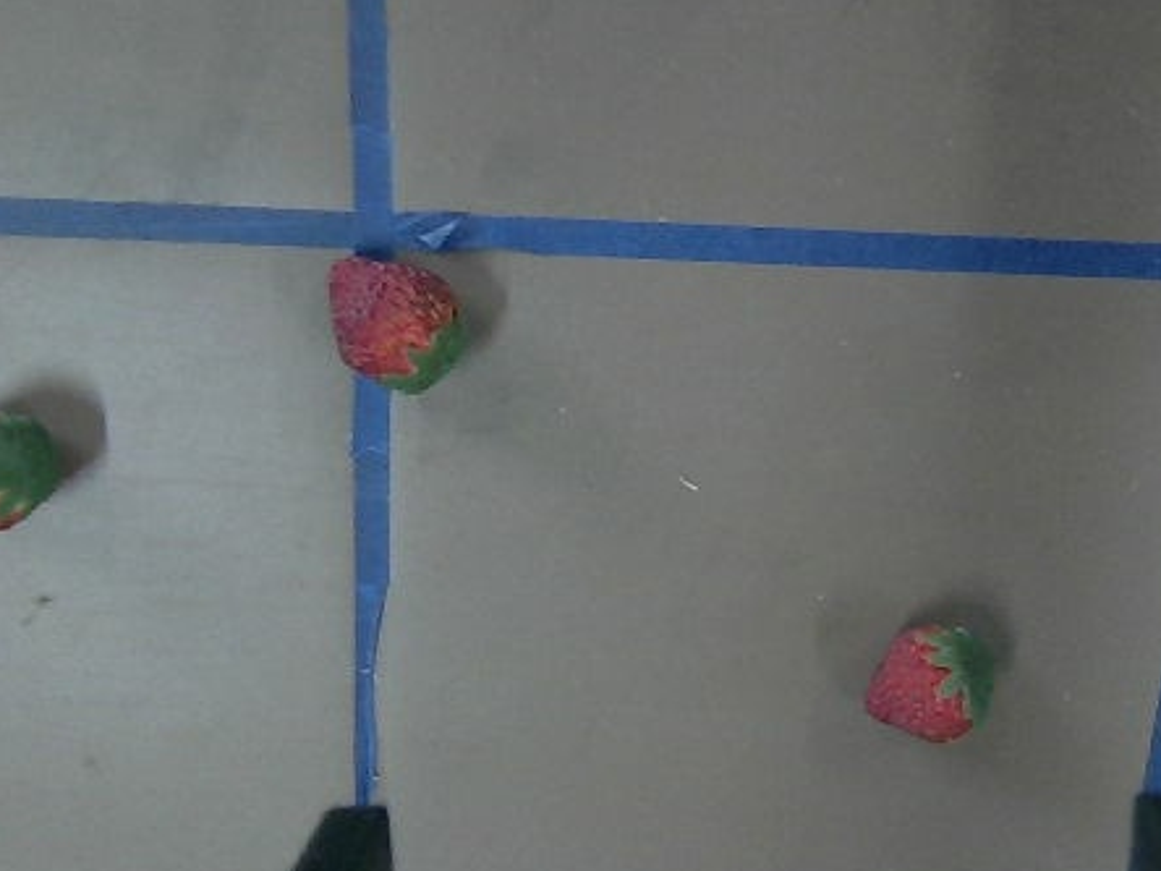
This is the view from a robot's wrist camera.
Does the strawberry near column 929, row 689 stretch wider than 1 centimeter?
=> Yes.
Need depth of the strawberry near column 929, row 689 from the camera.
=> 32.8 centimeters.
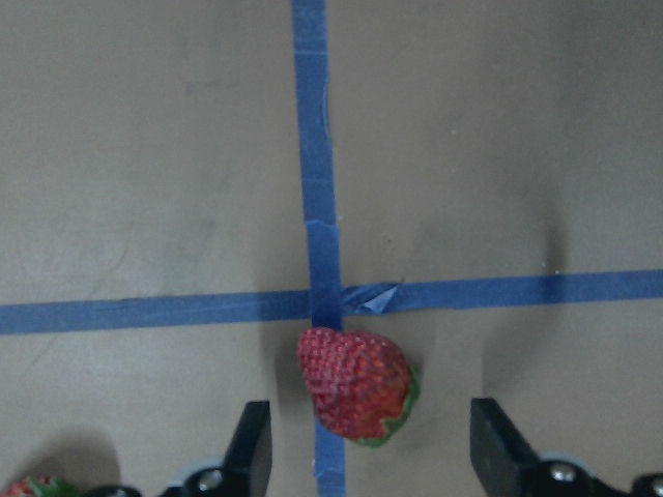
Need depth of the strawberry near column 363, row 385 from the camera.
=> 13.5 centimeters.
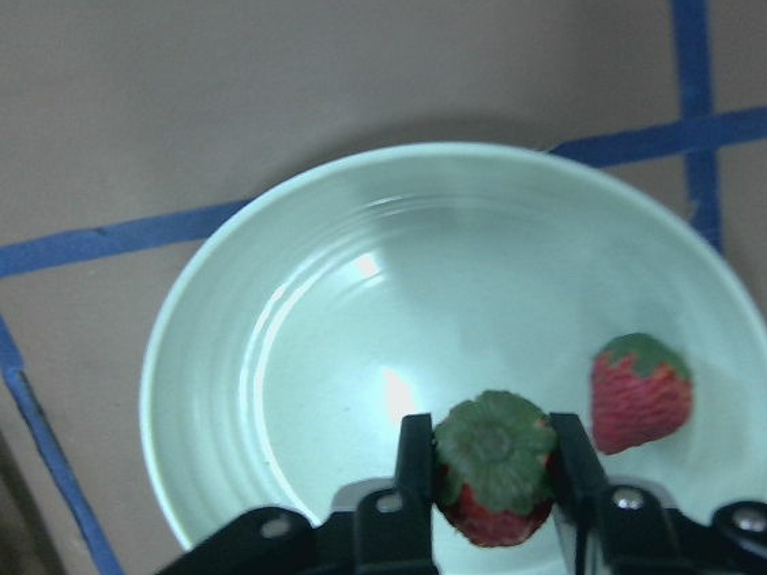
Need depth of the strawberry near column 640, row 379 from the camera.
=> 18.5 centimeters.
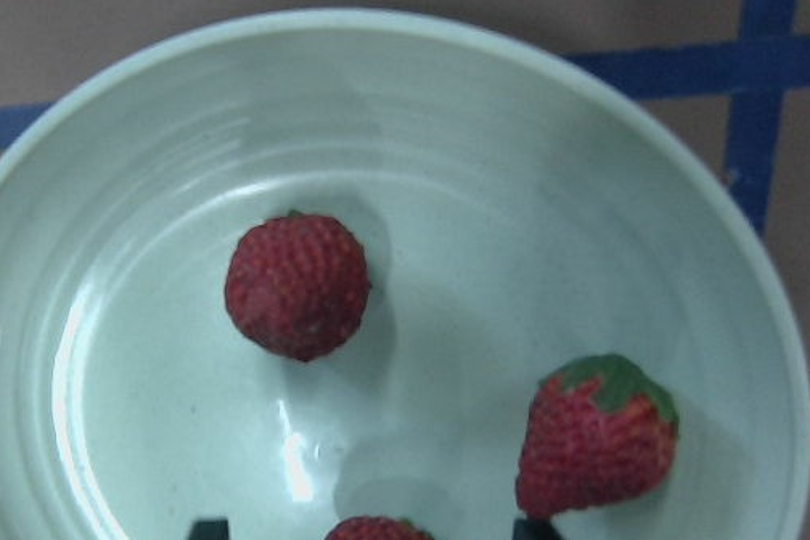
Need depth of the plate from the camera.
=> 15.6 centimeters.
